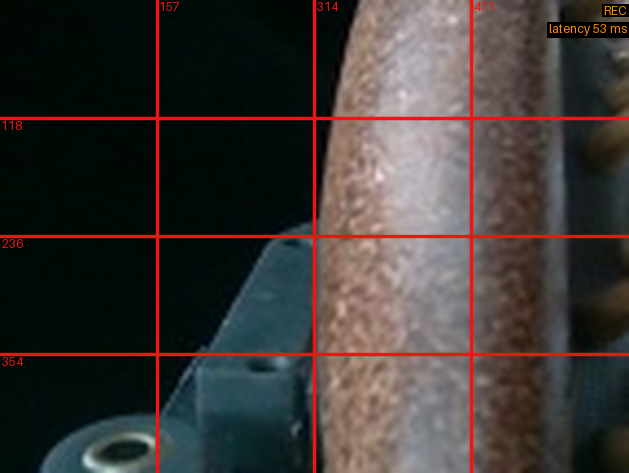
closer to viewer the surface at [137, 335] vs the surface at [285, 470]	The surface at [285, 470].
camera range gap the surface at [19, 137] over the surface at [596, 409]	133 cm.
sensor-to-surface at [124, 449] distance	8 cm.
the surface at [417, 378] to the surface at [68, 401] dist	137 cm.
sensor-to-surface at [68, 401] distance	137 cm.
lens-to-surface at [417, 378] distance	6 cm.
